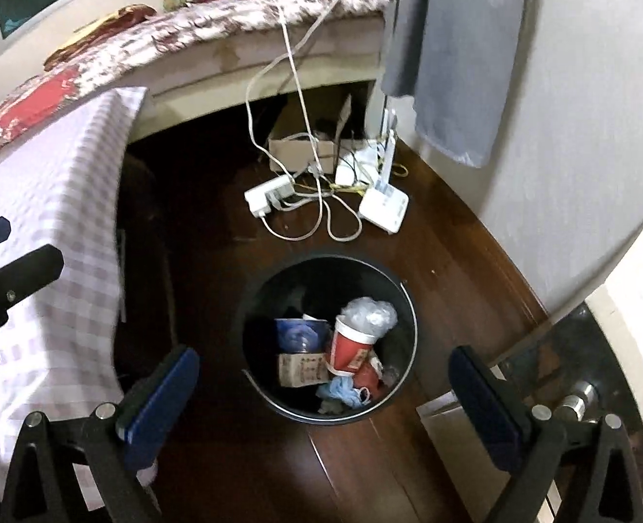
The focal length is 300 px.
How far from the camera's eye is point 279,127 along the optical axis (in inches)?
34.79

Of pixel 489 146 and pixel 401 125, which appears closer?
pixel 489 146

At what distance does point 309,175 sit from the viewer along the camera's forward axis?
2.821ft

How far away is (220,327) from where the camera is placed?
614 mm

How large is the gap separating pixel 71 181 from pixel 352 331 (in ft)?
1.42

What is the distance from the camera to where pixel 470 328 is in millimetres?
606

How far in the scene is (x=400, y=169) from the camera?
2.901 feet

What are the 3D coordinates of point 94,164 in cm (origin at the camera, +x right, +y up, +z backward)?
(-31.7, 13.5, -31.1)

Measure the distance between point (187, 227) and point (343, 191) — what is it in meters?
0.45

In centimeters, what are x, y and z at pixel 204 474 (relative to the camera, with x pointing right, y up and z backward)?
(-22.9, -41.6, -43.9)

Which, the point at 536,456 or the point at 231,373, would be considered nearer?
the point at 536,456

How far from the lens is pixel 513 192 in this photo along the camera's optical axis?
0.54 metres

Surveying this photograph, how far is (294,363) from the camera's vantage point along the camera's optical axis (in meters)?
0.42

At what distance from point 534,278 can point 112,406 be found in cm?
73.5

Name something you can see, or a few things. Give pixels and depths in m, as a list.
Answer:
- round black trash bin (409,315): 0.375 m
- red paper cup (352,347): 0.421 m

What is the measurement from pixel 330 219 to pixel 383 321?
42.5 centimetres

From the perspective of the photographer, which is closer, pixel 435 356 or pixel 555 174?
pixel 555 174

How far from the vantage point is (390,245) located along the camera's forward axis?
0.74 metres
